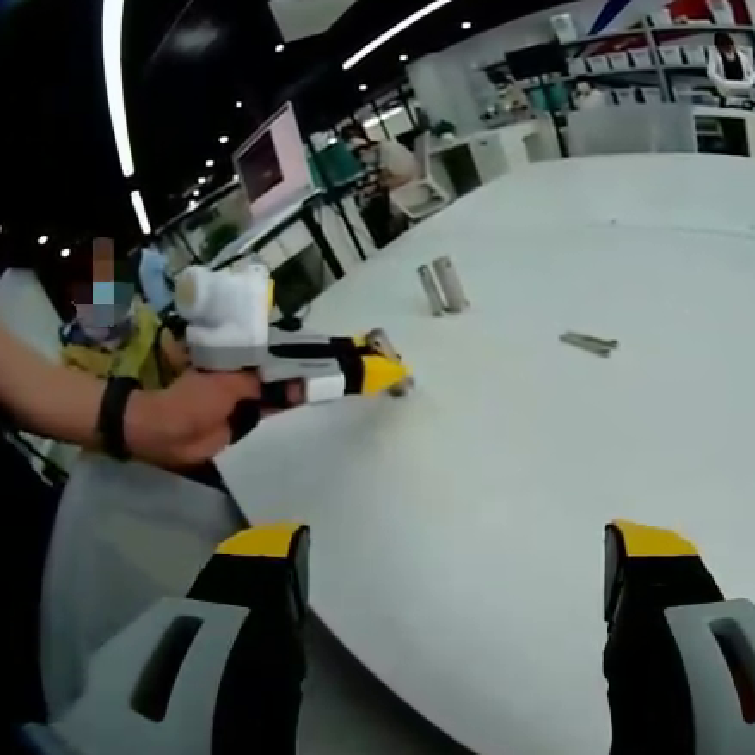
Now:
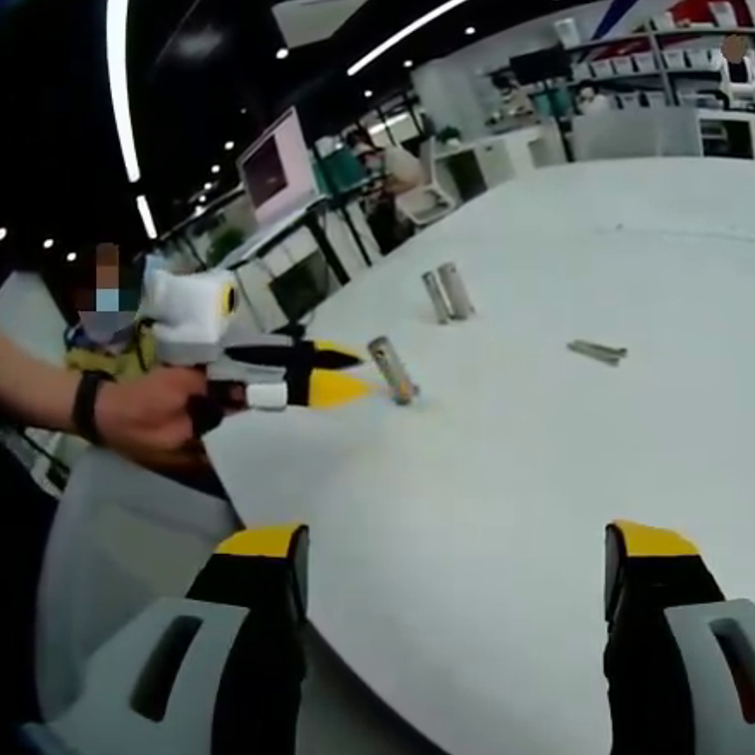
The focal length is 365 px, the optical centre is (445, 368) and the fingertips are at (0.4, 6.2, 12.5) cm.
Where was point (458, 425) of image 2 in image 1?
[454, 420]
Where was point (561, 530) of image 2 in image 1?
[558, 528]
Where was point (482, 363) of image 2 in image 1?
[476, 355]
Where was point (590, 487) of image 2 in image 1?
[584, 483]
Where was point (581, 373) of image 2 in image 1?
[573, 365]
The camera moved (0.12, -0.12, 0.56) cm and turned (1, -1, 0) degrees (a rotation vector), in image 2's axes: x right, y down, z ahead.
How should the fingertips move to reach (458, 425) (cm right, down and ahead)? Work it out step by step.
Same point in image 1: (454, 420)
Lens distortion: small
Without the rotation = (454, 420) rotated by (-1, 1, 0) degrees = (460, 427)
Disparity in x = 460 - 458 = 2 px, too small to triangulate
Depth: about 28.5 cm
Right of the camera = (x - centre x) * depth / focal length = (458 - 445) * 28.5 / 365 = 1.0 cm
Down from the camera = (y - centre y) * depth / focal length = (425 - 368) * 28.5 / 365 = 4.5 cm
Offset = (right, down, depth) - fingertips = (1.0, 4.5, 28.5) - (0.4, 6.2, 12.5) = (0.6, -1.7, 16.0) cm
Would the fingertips close on that exact spot? no
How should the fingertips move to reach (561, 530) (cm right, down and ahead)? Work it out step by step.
Same point in image 1: (558, 528)
Lens distortion: too large to triangulate
Depth: about 18.5 cm
Right of the camera: about 6.6 cm
Down from the camera: about 9.2 cm
Offset = (right, down, depth) - fingertips = (6.6, 9.2, 18.5) - (0.4, 6.2, 12.5) = (6.2, 3.0, 6.0) cm
Would the fingertips close on that exact spot? no
